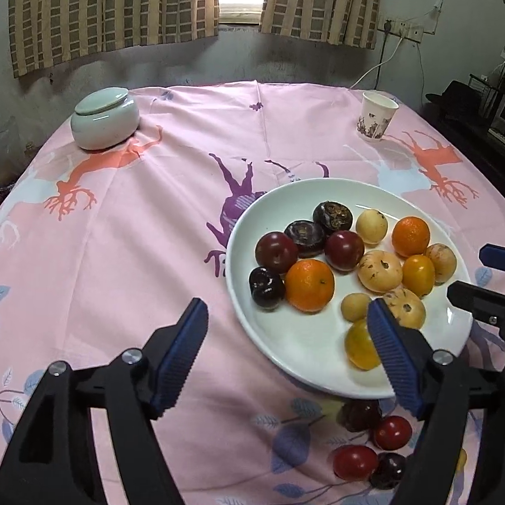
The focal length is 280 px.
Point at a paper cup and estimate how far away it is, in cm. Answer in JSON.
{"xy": [378, 116], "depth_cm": 45.7}
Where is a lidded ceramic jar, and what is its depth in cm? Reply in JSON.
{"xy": [104, 118], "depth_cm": 36.5}
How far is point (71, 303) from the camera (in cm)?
20.9
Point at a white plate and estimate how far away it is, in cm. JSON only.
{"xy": [300, 349], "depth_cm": 21.4}
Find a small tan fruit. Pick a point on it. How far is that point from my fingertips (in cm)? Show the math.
Where the fingertips would meet: at (286, 301), depth: about 13.1 cm
Small tan fruit: at (354, 306), depth: about 23.1 cm
Forward = object depth - fingertip depth = 23.1 - 13.1 = 10.0 cm
Right of the fingertips: about 6.0 cm
Down from the fingertips: about 3.3 cm
Total distance = sqrt(forward^2 + right^2 + down^2) = sqrt(10.0^2 + 6.0^2 + 3.3^2) = 12.1 cm
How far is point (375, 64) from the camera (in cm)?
106.0
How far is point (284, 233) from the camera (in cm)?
28.2
